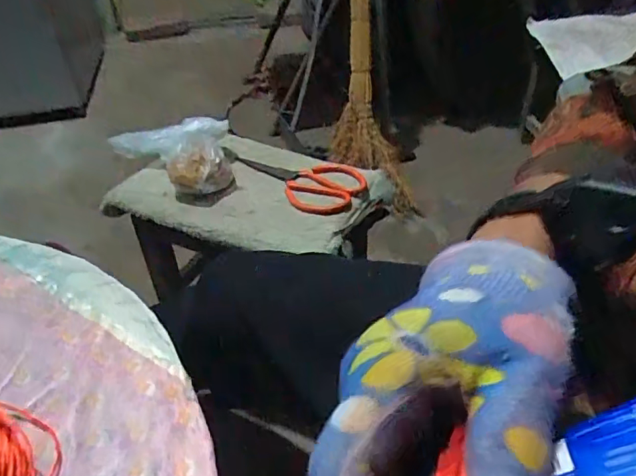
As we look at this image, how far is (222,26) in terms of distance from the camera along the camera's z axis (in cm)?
178.0

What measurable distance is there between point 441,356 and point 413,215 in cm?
96.6

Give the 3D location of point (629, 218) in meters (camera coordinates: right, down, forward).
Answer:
(0.124, -0.008, 0.206)

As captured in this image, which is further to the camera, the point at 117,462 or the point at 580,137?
the point at 117,462

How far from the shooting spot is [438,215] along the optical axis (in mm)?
1143

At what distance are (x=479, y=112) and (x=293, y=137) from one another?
1.587ft

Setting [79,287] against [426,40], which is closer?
[79,287]

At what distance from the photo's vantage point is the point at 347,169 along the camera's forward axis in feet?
2.353

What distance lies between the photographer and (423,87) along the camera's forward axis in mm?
1201

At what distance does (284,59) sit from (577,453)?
175.2 cm

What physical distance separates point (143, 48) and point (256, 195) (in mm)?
1453

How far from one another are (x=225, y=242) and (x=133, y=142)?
0.230m

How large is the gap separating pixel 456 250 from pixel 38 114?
1.739 meters

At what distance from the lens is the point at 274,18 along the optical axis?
5.120ft

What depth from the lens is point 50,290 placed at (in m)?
0.501

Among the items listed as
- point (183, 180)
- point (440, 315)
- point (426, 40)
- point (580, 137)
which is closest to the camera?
point (440, 315)

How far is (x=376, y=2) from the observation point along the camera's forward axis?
1.005m

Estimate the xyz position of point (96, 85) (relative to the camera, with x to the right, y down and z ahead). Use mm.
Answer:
(-733, -506, 1723)

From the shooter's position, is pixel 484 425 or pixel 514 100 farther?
pixel 514 100

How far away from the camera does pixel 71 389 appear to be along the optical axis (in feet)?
1.367

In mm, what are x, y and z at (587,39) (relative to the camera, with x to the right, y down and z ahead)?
(531, -392, 1026)

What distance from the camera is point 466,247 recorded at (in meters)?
0.225

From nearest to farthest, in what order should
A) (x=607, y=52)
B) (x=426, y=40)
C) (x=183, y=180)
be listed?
(x=183, y=180) < (x=607, y=52) < (x=426, y=40)
